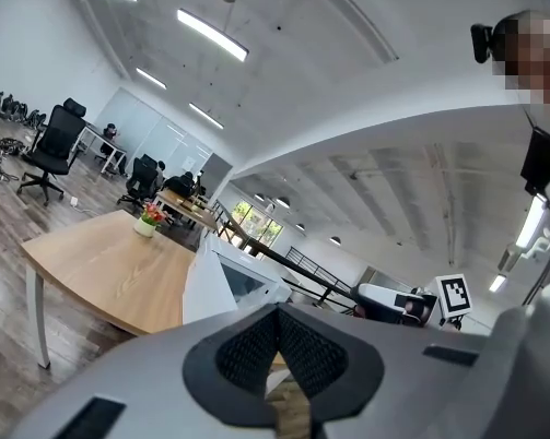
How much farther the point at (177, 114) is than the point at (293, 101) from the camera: 1.43 m.
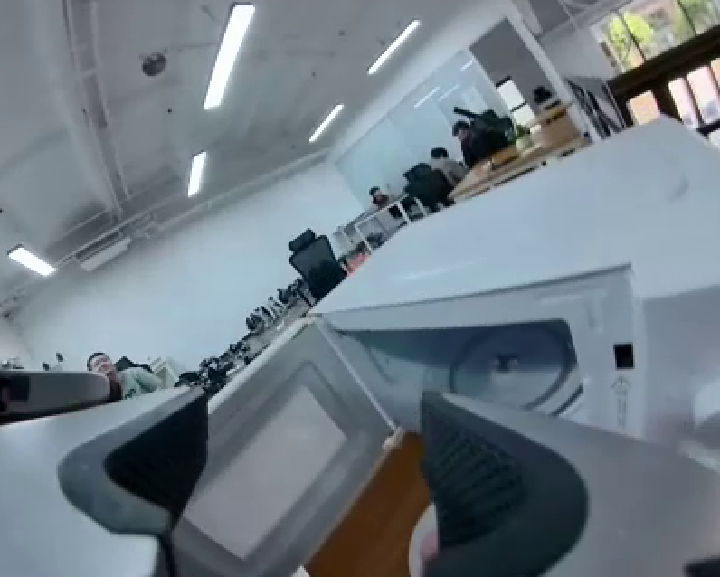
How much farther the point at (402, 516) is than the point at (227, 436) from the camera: 0.06 m.
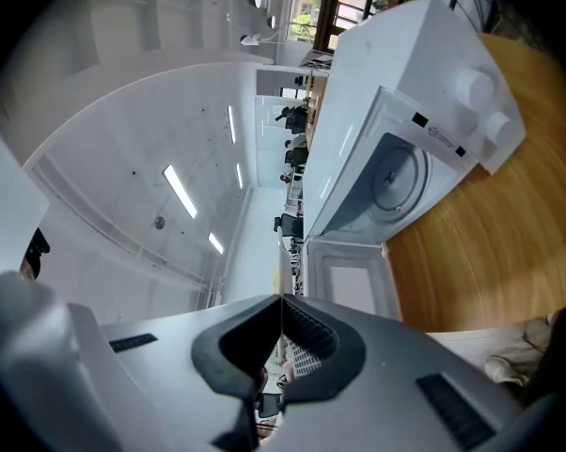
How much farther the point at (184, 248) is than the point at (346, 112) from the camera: 3.32 m.
